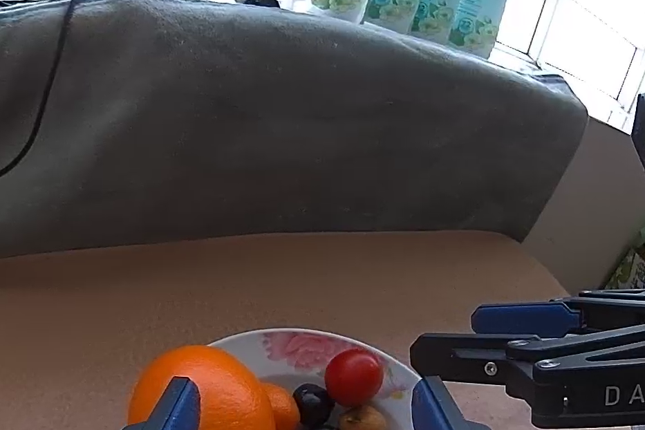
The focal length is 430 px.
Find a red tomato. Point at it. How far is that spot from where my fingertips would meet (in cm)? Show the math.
Where the fingertips would meet: pixel (306, 385), depth ≈ 13.1 cm
Red tomato: pixel (354, 375), depth ≈ 22.4 cm
Forward = object depth − fingertip depth = 22.4 − 13.1 = 9.3 cm
Right of the fingertips ≈ 2.6 cm
Down from the fingertips ≈ 2.0 cm
Straight-line distance = √(forward² + right² + down²) = √(9.3² + 2.6² + 2.0²) = 9.9 cm
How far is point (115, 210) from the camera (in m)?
0.267
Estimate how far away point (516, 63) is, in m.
1.134
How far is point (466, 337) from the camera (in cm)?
15.2
